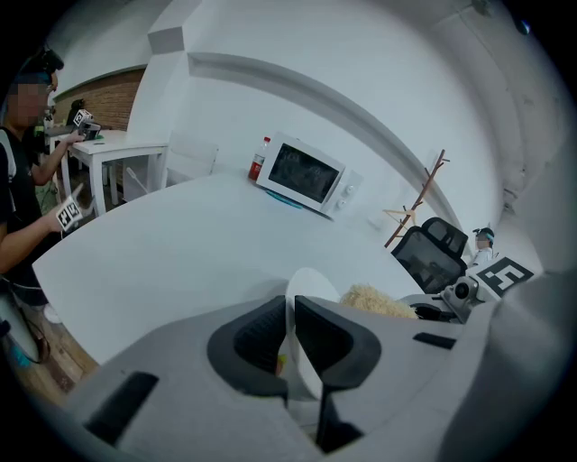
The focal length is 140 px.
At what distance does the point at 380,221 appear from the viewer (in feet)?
3.79

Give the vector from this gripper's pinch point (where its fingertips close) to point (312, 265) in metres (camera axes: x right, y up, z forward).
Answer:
(0.041, -0.019, 0.158)

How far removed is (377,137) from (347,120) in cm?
28.2

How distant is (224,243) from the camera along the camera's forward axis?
8.38 inches

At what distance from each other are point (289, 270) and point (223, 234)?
0.443 ft

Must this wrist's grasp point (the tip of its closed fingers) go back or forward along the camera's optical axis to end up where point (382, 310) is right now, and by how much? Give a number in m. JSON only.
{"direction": "back", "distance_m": 0.023}

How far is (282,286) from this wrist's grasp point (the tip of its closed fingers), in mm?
88

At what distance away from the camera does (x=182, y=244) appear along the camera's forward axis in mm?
168

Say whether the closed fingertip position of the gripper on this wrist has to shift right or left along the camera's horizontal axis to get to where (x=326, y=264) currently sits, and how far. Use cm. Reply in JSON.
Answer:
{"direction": "right", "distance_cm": 7.9}

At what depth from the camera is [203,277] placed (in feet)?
0.48

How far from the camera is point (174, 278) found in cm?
12.5

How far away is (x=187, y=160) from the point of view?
0.65 metres

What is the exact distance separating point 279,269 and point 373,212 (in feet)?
3.99

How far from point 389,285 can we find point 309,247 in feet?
0.91

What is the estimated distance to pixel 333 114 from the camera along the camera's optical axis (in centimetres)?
78.7

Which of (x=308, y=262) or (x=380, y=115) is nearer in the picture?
(x=308, y=262)

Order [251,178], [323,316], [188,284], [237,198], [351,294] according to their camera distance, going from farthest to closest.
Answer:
1. [251,178]
2. [237,198]
3. [188,284]
4. [351,294]
5. [323,316]

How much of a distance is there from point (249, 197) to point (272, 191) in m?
0.17

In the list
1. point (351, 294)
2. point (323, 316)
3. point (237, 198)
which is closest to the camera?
point (323, 316)

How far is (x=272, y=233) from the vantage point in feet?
1.02

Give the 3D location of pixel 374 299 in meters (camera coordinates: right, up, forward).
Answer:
(0.070, -0.056, 0.093)

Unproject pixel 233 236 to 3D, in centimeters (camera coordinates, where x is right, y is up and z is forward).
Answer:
(-9.9, -1.3, 23.9)

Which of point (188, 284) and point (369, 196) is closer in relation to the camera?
point (188, 284)

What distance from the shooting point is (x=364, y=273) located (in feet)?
1.10

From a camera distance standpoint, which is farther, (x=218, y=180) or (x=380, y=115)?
(x=380, y=115)

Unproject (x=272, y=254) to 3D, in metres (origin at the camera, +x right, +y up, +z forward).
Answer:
(-0.029, -0.044, 0.246)

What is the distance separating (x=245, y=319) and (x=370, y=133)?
1301 mm
